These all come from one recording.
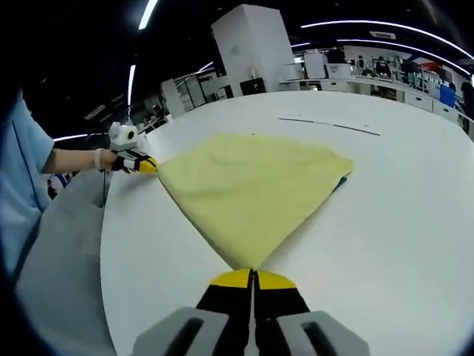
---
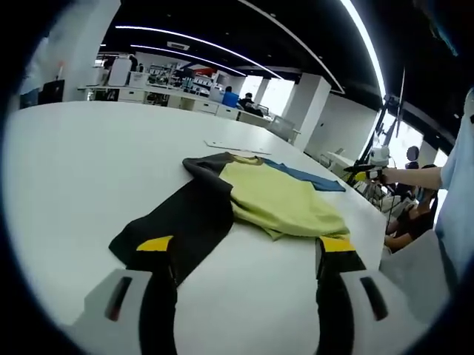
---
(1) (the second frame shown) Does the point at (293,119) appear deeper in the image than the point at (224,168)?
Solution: yes
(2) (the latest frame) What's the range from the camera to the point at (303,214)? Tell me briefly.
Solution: The point at (303,214) sits 29.5 centimetres from the camera.
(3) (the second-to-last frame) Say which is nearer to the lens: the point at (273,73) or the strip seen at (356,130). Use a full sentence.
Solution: In the comparison between the point at (273,73) and the strip seen at (356,130), the closer to the camera is the strip seen at (356,130).
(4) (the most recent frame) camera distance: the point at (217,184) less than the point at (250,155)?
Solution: yes
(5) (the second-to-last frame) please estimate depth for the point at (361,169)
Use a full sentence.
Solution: The estimated depth of the point at (361,169) from the camera is 18.7 centimetres.
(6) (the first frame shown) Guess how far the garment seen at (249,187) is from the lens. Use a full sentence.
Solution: The distance from the camera to the garment seen at (249,187) comes out to 20.6 centimetres.
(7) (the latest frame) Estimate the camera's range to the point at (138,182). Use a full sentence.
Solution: The distance between the lens and the point at (138,182) is 22.0 centimetres.
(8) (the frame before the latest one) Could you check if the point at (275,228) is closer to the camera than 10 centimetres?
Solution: no
